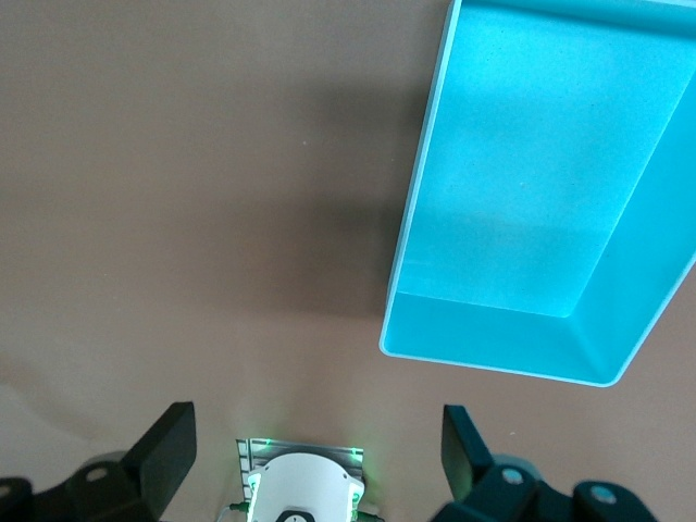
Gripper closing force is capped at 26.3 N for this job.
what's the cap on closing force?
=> 26.3 N
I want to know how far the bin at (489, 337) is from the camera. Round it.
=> 45 cm
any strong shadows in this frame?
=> Yes, there's a soft dark shadow on the brownish surface just left of the container.
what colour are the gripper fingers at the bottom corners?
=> They're black.
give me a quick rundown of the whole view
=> An open, empty-looking blue bin sits at the upper right on a plain brownish-grey surface, cut off by the frame edge. Two black gripper fingers come in from the bottom left and bottom right, with a white rounded device between them.
